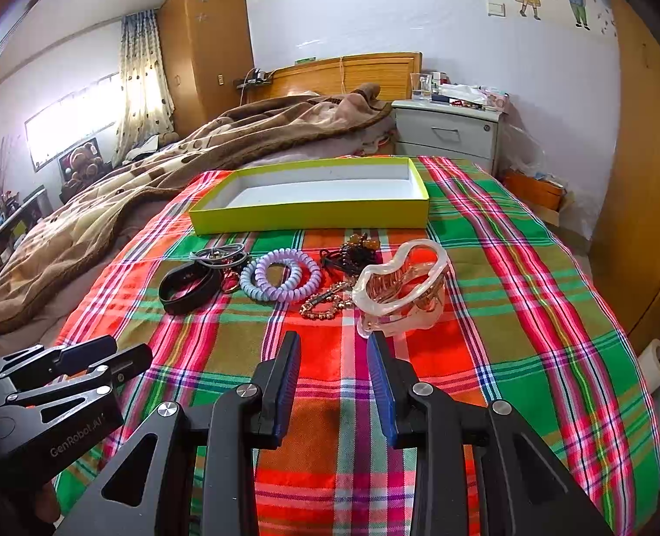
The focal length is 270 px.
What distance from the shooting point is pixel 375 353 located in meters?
0.101

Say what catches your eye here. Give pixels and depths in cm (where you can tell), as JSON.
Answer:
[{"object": "gold sparkly chain", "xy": [325, 305]}, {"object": "spotted curtain", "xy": [139, 77]}, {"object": "grey bedside table", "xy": [446, 128], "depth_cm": 78.2}]

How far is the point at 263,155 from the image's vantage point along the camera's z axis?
645mm

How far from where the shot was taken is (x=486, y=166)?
2.524 feet

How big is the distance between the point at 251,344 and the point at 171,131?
107.42 inches

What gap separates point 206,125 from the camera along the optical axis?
3.964 ft

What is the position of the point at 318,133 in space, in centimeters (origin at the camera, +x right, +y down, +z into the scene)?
(-3.5, -39.3, 70.7)

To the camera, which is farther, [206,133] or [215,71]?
[215,71]

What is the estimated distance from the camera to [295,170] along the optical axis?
0.389m

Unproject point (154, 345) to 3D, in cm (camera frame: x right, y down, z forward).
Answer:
(-14.3, 6.2, 17.6)

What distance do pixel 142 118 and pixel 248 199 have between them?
2515 mm

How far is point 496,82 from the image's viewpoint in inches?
33.43

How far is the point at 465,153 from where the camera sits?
79.2cm

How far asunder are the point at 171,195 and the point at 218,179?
0.529 feet

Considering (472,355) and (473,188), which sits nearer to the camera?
(472,355)

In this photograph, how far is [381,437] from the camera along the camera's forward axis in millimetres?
116

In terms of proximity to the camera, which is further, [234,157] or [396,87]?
[396,87]

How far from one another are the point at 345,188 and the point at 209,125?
127.1cm
